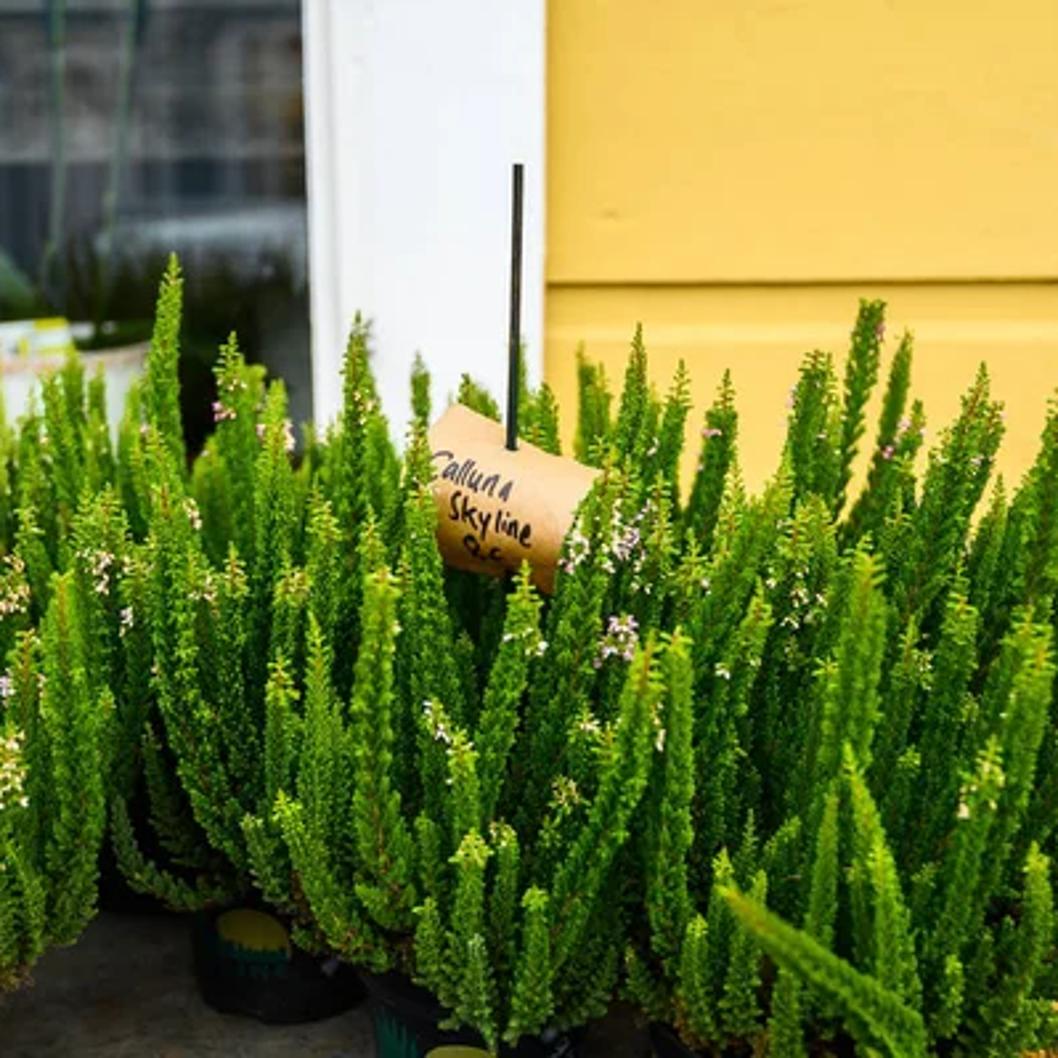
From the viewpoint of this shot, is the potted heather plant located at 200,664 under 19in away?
no

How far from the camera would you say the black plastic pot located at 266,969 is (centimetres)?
roughly 111.6cm

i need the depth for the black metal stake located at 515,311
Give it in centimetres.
roughly 101.6cm

